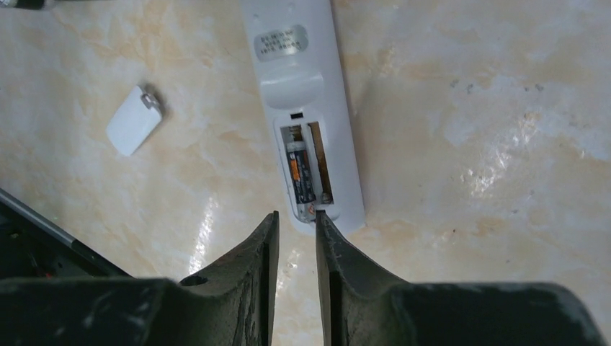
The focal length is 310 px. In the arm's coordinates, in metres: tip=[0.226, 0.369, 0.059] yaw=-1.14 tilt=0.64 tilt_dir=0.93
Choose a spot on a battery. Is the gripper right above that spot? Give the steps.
Battery: at (295, 147)
Where the gripper would land: (313, 199)
Gap right in the image ≈ -0.010 m
Gap up in the image ≈ 0.028 m
Image right, in the arm's axes = (cos(yaw), sin(yaw)) = (cos(-1.14), sin(-1.14)) = (0.418, -0.909)
Image up, in the arm's axes = (-sin(yaw), cos(yaw)) = (0.909, 0.418)
Move = gap right * image right + gap up * image up = -0.010 * (0.418, -0.909) + 0.028 * (0.909, 0.418) = (0.021, 0.021) m
New position = tip + move = (0.226, 0.369) + (0.021, 0.021) = (0.247, 0.390) m
Length of the move = sqrt(0.021^2 + 0.021^2) = 0.030 m
Lined up (within 0.02 m)? 0.030 >= 0.02, so no
